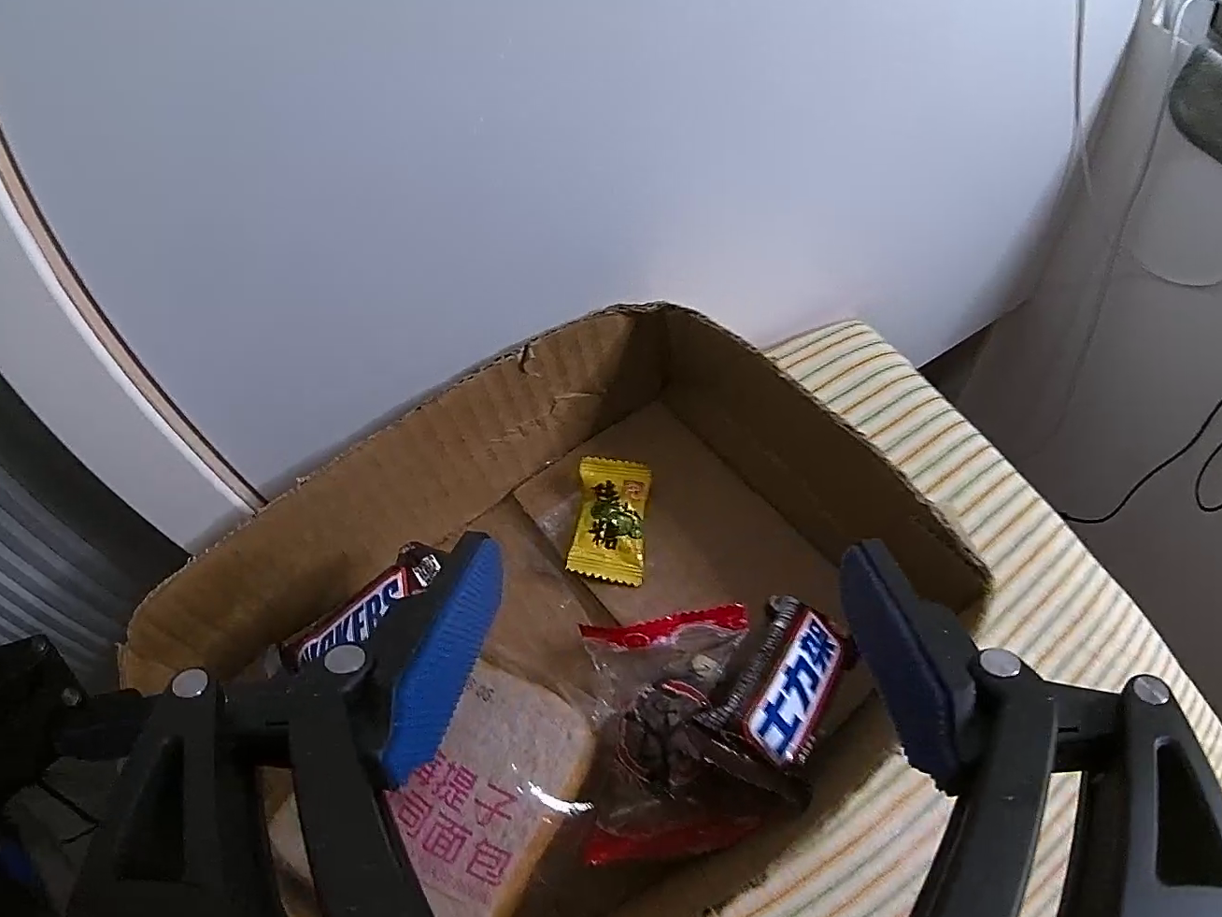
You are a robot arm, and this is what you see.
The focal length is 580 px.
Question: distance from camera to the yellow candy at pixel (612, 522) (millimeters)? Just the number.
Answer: 208

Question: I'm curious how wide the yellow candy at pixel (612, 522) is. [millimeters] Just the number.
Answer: 25

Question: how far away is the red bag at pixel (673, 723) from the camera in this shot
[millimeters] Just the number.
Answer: 146

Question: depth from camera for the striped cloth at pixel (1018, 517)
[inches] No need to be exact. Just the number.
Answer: 9

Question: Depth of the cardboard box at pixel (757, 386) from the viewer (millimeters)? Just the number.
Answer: 203

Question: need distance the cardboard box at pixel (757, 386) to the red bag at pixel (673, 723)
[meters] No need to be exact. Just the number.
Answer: 0.12

